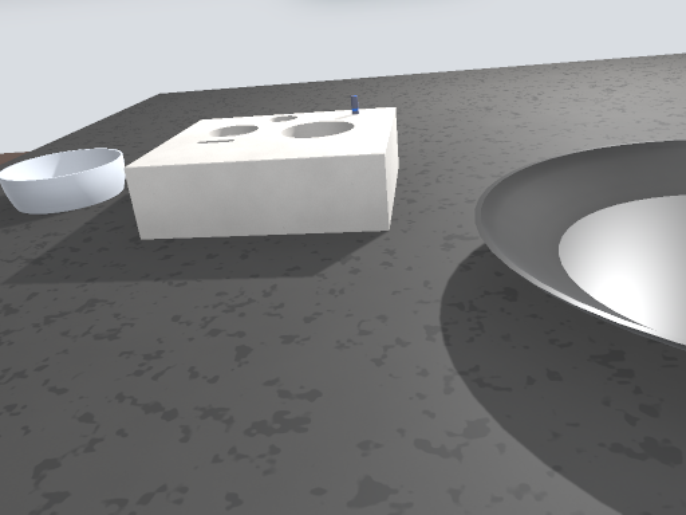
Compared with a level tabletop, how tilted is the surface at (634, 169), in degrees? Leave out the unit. 30
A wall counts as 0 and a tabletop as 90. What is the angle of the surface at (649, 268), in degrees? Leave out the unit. 90
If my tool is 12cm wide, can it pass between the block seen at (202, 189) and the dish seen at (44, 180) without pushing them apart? no
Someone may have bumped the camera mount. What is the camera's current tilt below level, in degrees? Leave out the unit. 24
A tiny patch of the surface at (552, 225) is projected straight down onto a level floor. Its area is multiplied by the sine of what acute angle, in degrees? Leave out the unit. 62
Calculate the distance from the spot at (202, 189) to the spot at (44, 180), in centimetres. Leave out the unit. 15
